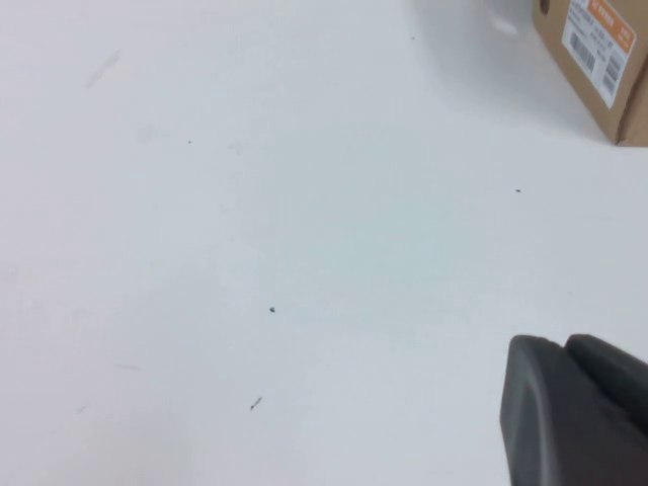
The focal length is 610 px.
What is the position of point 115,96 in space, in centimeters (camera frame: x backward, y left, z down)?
(-43.2, 14.3, -10.8)

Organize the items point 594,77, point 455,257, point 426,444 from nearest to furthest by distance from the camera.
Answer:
1. point 426,444
2. point 455,257
3. point 594,77

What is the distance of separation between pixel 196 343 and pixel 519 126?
266 millimetres

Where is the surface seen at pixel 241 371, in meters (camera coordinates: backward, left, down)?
(-0.259, 0.033, 0.051)

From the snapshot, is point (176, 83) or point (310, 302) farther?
point (176, 83)

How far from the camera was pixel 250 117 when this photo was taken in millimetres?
414

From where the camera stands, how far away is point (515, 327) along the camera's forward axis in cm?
28.0

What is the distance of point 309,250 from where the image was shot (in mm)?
316

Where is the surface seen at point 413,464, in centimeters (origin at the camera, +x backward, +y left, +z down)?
(-22.9, -3.5, 7.9)

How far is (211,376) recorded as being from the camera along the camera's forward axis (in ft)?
0.844

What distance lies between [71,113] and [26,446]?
25.2cm

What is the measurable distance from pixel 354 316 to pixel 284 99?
20.7 centimetres

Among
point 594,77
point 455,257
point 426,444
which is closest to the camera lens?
point 426,444

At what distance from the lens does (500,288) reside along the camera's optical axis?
0.298 m

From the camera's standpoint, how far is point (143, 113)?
0.416m

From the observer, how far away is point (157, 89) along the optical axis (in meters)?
0.439

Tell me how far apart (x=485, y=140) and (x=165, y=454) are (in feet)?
0.910

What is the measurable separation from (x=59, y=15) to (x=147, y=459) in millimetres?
444

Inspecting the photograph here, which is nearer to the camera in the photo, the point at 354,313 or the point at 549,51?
the point at 354,313

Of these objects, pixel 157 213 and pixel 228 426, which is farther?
pixel 157 213

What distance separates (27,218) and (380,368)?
20.9cm

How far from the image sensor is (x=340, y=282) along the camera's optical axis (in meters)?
0.299

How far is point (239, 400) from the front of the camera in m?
0.249
